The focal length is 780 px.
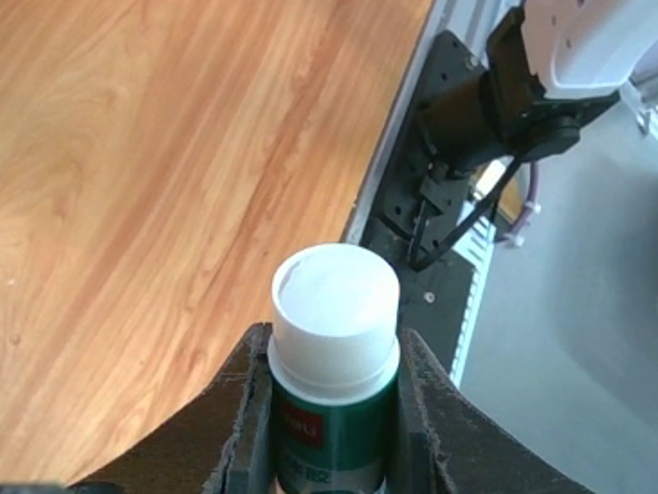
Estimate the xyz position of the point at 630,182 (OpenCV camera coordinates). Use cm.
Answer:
(30.9, -6.6, 79.4)

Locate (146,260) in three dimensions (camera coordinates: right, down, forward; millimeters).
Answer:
(-98, 7, 422)

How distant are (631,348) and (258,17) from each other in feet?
1.492

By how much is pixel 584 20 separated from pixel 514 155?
0.436 feet

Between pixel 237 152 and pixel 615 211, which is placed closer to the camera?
pixel 237 152

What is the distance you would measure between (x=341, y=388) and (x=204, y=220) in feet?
1.159

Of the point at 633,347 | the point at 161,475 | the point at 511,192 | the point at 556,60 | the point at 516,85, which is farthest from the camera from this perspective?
the point at 633,347

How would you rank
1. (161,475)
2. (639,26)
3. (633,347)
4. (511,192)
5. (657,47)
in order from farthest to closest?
(657,47)
(633,347)
(511,192)
(639,26)
(161,475)

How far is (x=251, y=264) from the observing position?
46.6 cm

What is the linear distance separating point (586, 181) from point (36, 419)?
0.556 meters

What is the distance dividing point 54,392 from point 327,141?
250mm

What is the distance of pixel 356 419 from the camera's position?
11.4 centimetres

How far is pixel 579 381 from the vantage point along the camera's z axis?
0.648 meters

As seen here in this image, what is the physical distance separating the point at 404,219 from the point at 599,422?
26.3 centimetres

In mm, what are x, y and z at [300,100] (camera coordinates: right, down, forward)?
(-19, -99, 529)

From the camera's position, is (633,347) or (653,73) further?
(653,73)

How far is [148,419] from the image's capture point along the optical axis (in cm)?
40.0

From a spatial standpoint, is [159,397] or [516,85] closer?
[159,397]

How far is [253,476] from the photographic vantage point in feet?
0.310

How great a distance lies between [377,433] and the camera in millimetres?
119

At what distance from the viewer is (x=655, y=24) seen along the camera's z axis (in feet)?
1.316

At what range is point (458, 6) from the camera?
2.227 feet

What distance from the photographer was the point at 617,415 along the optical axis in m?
0.674
